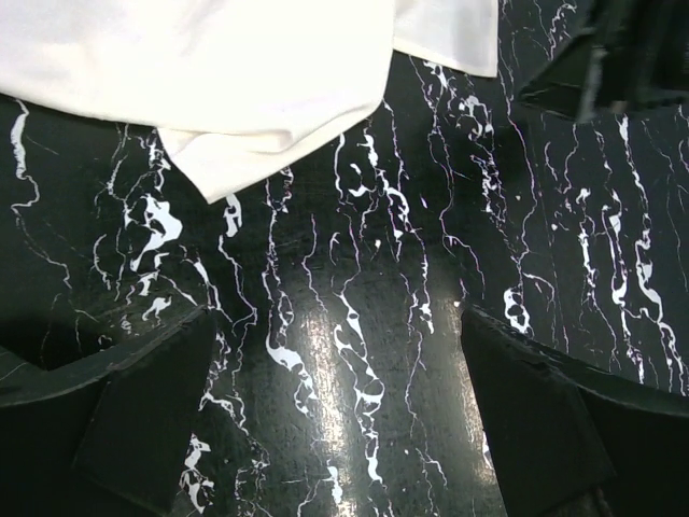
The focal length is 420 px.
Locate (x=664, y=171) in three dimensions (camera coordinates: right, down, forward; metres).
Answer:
(0.359, -0.102, 0.468)

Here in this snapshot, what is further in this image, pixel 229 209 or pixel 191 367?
pixel 229 209

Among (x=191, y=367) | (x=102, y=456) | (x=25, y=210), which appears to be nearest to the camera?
(x=102, y=456)

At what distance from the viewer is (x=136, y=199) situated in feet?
1.029

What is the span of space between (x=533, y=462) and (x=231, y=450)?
270 mm

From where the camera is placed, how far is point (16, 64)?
290 millimetres

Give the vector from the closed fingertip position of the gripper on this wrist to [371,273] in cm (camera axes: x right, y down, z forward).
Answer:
(2.4, -1.0, 20.9)

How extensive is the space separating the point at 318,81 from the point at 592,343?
35.8 cm

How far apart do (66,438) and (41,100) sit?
1.048 ft

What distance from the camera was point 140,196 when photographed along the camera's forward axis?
0.315 metres

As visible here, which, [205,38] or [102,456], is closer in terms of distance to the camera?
[102,456]

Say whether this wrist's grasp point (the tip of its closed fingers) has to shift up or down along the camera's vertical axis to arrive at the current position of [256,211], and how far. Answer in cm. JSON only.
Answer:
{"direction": "up", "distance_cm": 6.0}

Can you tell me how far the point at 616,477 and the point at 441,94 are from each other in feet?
1.275

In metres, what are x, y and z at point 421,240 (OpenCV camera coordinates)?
(0.067, -0.019, 0.375)

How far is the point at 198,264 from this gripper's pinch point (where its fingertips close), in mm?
205

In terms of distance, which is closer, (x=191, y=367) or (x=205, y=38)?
(x=191, y=367)

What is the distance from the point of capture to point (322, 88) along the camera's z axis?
1.107 ft

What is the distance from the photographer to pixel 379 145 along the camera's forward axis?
374mm

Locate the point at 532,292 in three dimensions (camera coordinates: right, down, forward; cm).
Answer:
(17.8, 2.9, 40.0)

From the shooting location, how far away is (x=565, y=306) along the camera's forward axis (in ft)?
1.342

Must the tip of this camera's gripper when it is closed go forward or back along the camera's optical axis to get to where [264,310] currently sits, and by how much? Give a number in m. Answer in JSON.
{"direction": "forward", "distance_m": 0.181}

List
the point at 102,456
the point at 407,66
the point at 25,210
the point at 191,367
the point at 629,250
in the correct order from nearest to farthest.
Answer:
the point at 102,456, the point at 191,367, the point at 25,210, the point at 407,66, the point at 629,250

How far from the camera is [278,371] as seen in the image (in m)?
0.328

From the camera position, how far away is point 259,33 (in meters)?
0.329

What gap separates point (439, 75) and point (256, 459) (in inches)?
14.71

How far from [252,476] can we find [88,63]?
32.8 centimetres

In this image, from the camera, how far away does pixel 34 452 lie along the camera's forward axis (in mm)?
61
